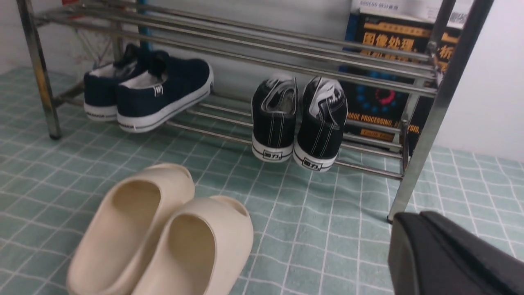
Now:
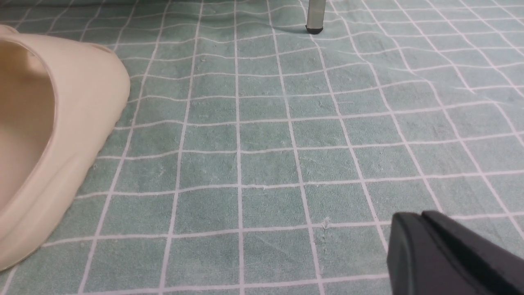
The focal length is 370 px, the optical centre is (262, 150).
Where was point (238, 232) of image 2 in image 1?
out of view
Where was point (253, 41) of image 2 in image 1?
[344, 220]
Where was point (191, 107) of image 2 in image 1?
[289, 272]
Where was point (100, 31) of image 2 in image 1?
[238, 180]
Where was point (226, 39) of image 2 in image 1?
[324, 210]
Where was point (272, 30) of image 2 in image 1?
[359, 214]
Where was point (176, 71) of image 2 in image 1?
[284, 233]
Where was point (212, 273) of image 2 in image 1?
out of view
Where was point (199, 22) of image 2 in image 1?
[307, 189]
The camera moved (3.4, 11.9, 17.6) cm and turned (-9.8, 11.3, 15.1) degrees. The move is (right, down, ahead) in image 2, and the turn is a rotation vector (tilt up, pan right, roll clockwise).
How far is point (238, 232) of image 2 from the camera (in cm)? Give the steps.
Same point in image 1: out of view, so can't triangulate
Depth ≈ 25.9 cm
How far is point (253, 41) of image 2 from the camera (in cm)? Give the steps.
Same point in image 1: (344, 220)
Lens distortion: small
Corrected for the turn = (344, 220) rotated by (9.8, -11.3, -15.1) degrees = (276, 142)
Disparity in y = 142 - 41 = 101 px
Pixels from centre = 142 - 150 = -8 px
Depth = (focal length × move down - pixels from centre × move ahead) / disparity = (370 × 11.9 - (-8) × 17.6) / 101 = (4403 - (-140.8)) / 101 = 4543.8 / 101 = 45.0 cm
